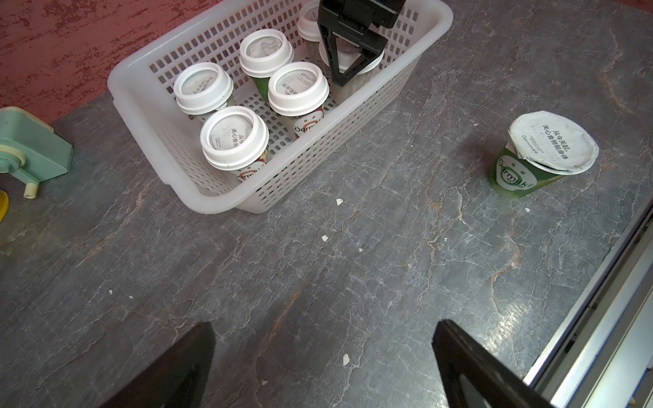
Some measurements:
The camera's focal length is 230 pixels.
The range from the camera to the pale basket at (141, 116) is 0.240 metres.
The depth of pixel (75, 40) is 0.390 metres.
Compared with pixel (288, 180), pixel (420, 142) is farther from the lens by 0.059 metres.
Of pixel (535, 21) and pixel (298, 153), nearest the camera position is pixel (298, 153).
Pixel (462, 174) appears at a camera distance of 0.290 metres.
